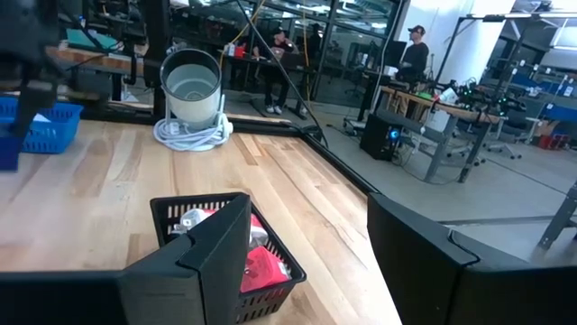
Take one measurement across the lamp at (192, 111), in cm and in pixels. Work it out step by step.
Real size ~ 19.9 cm
Opposite edges: (192, 50), (192, 150)
Apparent size = 150 - 50 = 100 px
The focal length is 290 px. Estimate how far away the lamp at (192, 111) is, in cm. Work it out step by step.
Depth = focal length * real size / apparent size = 290 * 19.9 / 100 = 57.7 cm
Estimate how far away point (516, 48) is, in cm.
326.4
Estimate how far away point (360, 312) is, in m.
0.305
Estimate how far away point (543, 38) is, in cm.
409.4
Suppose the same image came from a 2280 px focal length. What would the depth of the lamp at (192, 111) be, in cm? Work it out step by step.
Depth = focal length * real size / apparent size = 2280 * 19.9 / 100 = 453.7 cm
